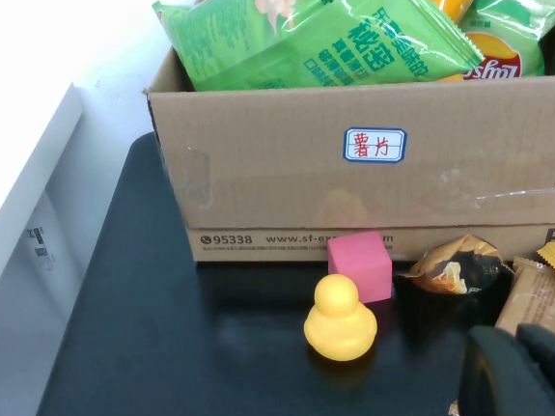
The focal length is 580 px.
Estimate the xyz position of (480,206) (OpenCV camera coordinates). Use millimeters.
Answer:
(135, -1, 390)

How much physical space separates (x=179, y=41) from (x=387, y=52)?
0.455 ft

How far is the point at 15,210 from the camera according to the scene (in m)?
0.466

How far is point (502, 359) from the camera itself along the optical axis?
0.308 feet

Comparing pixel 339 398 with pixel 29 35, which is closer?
pixel 339 398

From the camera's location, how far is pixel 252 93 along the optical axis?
345mm

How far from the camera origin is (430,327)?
0.385 metres

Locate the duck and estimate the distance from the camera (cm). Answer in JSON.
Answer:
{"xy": [339, 319], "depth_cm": 36.7}

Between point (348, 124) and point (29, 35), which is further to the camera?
point (29, 35)

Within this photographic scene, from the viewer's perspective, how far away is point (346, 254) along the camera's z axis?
0.396 m

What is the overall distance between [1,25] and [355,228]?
410 mm

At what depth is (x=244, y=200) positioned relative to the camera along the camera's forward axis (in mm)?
399

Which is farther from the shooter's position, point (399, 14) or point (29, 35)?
point (29, 35)

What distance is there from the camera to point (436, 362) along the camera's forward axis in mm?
363

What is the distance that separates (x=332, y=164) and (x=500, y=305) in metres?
0.149

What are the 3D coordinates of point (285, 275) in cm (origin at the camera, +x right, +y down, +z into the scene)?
(0.6, 5.1, 43.8)

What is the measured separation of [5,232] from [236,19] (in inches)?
9.45

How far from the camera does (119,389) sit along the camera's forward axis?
375 mm

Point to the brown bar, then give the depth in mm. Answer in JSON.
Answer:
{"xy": [542, 305], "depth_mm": 359}
